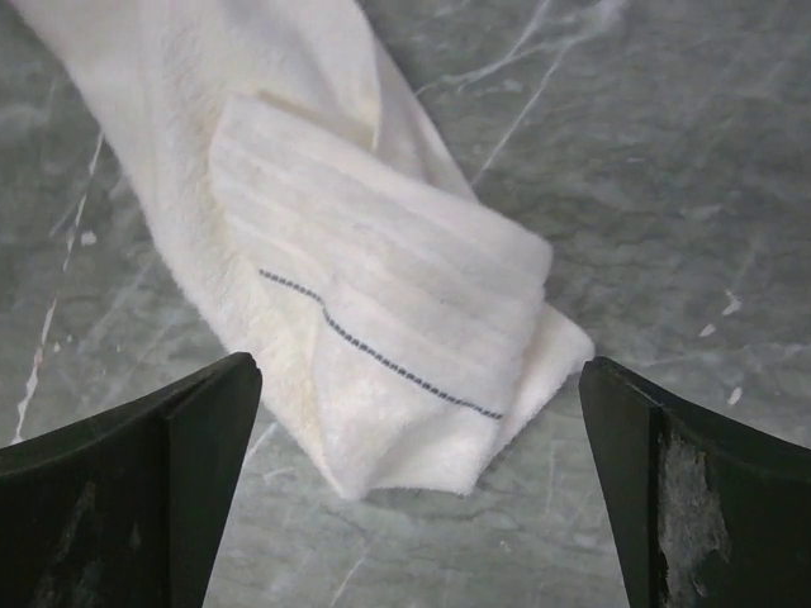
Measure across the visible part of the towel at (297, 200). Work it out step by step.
Real size ≈ 14.4 cm
Edges: (184, 290), (418, 104)
Size in pixels = √((418 − 184)² + (290 − 104)²) = 299 px
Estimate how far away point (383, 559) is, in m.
0.266
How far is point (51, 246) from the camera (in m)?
0.288
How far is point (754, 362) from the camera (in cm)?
24.5
